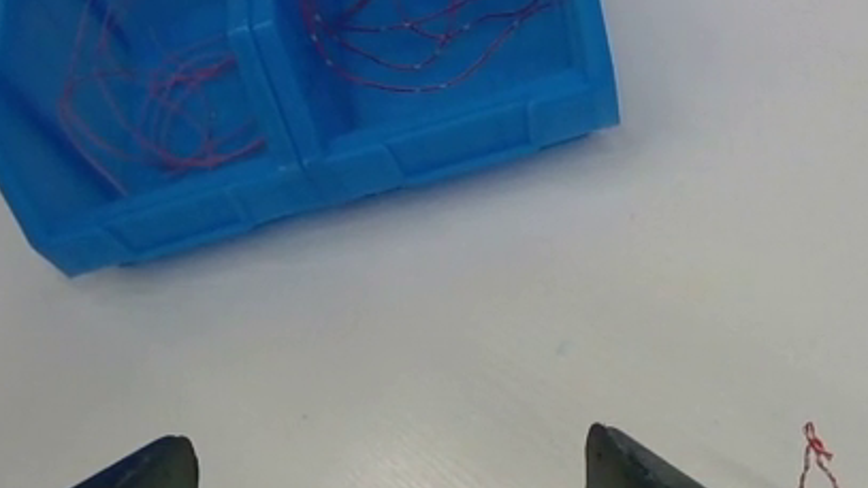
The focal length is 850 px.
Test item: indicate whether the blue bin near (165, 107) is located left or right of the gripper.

left

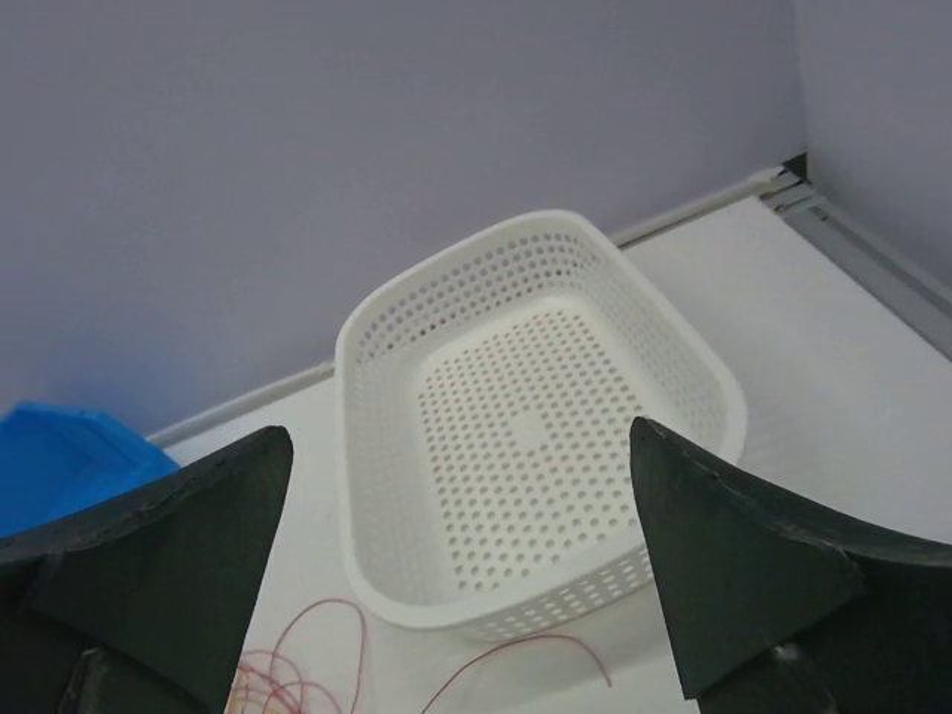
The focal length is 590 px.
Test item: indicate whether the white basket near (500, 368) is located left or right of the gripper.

right

